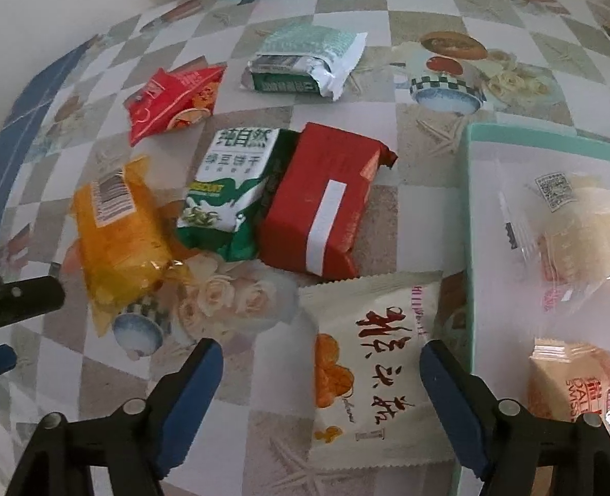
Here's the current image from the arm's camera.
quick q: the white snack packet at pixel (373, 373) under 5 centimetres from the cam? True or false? False
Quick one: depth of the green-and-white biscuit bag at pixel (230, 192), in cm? 15.3
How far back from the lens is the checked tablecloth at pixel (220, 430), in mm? 141
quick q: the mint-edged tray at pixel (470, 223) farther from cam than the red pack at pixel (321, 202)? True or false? False
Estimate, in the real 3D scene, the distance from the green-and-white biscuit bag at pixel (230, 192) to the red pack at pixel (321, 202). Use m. 0.046
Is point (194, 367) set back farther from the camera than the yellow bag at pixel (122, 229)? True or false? False
